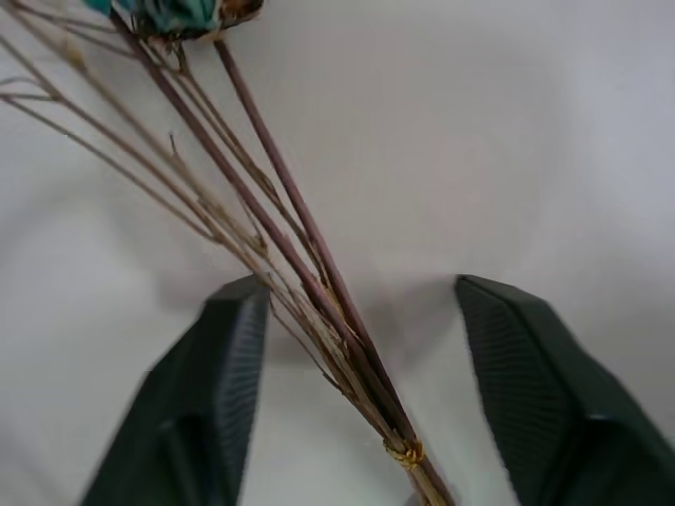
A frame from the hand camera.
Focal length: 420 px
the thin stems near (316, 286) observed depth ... 10 cm
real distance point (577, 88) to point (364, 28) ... 5 cm
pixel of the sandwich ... Not visible
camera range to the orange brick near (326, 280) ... Not in view
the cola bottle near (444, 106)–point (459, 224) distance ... Not in this picture
